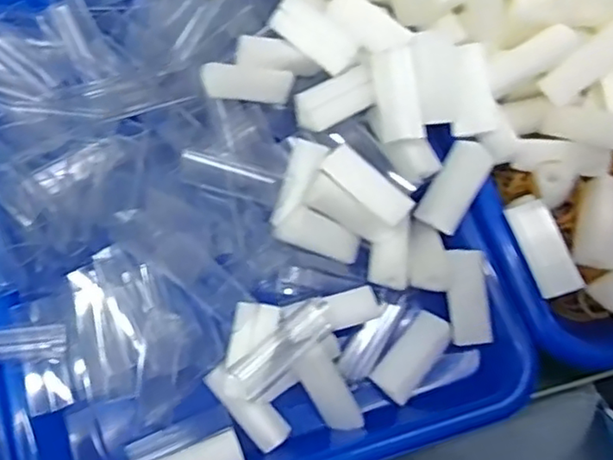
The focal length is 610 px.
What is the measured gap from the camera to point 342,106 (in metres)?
0.31

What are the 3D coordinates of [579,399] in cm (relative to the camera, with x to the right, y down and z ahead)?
(19.7, 12.2, 48.4)

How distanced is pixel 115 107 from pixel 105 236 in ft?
0.24

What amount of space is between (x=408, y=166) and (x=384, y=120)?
26mm

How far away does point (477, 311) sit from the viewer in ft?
1.04

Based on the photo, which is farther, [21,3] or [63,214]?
[21,3]

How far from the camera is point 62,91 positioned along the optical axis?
324 millimetres

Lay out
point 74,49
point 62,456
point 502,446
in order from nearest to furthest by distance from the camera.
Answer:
point 62,456 → point 74,49 → point 502,446

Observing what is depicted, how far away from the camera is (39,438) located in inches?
11.20

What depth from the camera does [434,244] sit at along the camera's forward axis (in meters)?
0.31

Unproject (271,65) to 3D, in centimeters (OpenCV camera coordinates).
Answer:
(-1.8, -8.4, 30.8)

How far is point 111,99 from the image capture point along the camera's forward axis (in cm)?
32.5

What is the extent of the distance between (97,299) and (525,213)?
0.700 feet

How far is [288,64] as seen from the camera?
310 millimetres

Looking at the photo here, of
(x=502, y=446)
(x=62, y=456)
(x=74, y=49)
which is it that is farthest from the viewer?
(x=502, y=446)

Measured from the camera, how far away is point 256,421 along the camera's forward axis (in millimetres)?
294

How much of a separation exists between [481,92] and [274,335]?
0.16 meters

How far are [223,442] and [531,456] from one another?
10.52 inches

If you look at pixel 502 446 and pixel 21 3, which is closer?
pixel 21 3

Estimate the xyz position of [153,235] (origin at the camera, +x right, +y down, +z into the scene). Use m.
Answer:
(-0.079, 0.003, 0.305)

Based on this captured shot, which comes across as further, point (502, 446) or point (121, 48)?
point (502, 446)

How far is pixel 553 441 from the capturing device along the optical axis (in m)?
0.46

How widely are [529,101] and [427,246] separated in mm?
98
